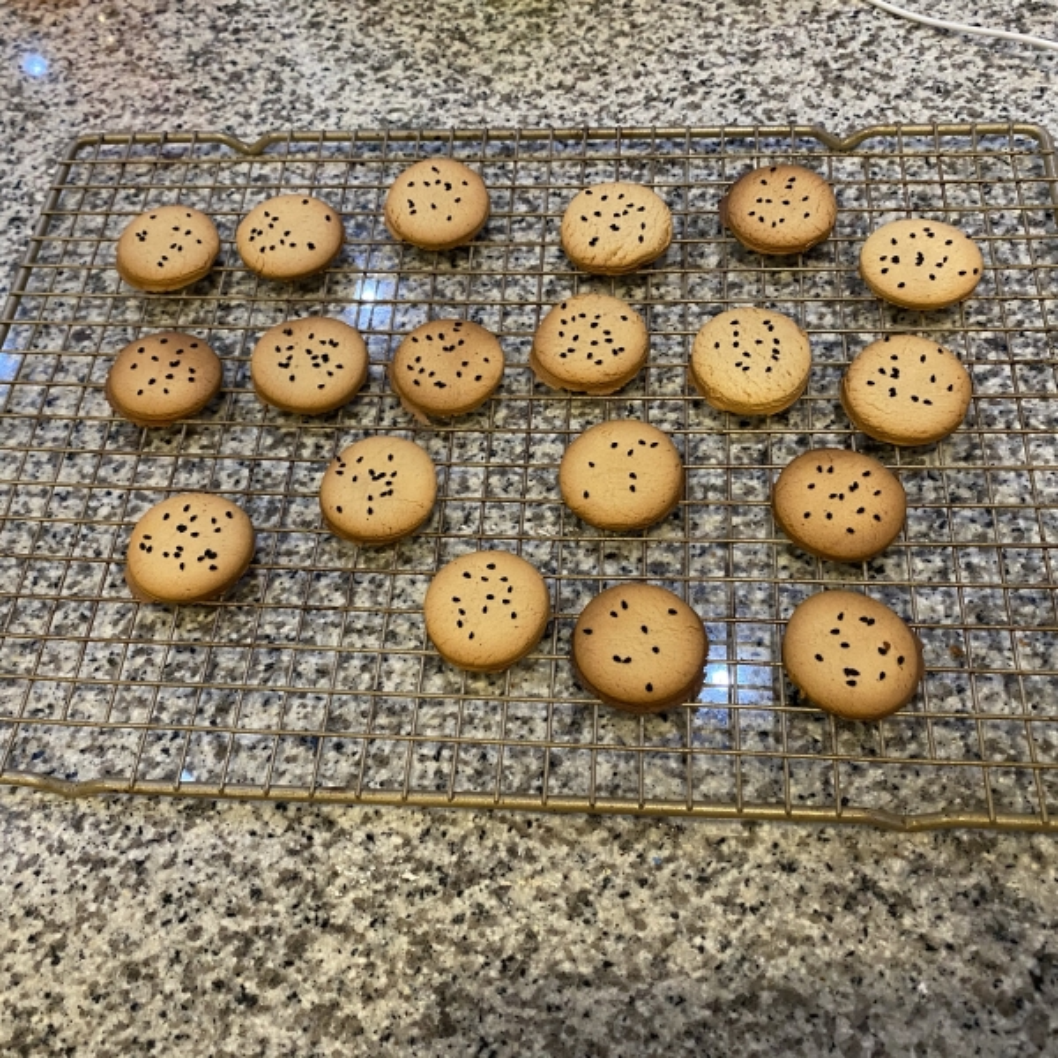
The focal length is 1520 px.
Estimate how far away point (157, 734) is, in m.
0.516
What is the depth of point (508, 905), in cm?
48.6
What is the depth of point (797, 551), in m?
0.540
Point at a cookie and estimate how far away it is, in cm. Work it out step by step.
Pixel: (852, 655)
Edges: (790, 619), (914, 692)
Apparent size = √((914 − 790)² + (692 − 619)²) = 144 px
True size ≈ 4.7 cm
Distance from the camera = focal length × true size ÷ apparent size = 1520 × 4.7 ÷ 144 = 49.6 cm
